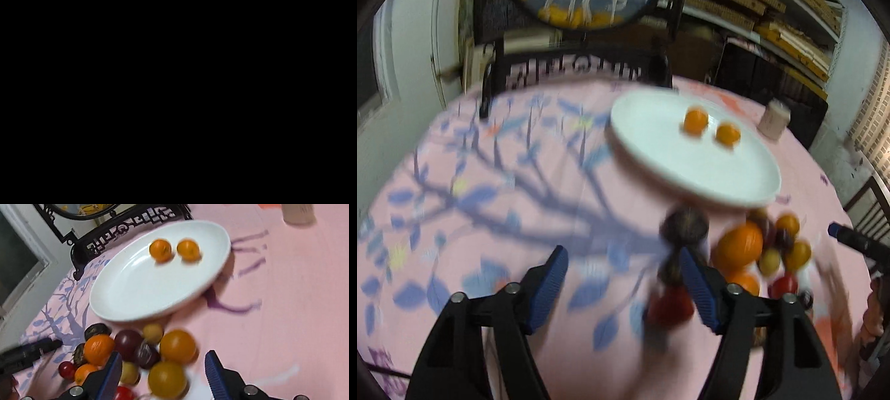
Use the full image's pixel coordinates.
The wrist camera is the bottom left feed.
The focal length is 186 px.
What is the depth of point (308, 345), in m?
0.131
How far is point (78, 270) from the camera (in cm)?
53.7
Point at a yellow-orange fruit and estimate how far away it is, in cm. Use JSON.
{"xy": [167, 380], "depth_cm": 15.2}
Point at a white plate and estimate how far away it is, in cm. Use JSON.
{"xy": [143, 289], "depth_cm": 30.4}
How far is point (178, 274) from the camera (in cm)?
28.8
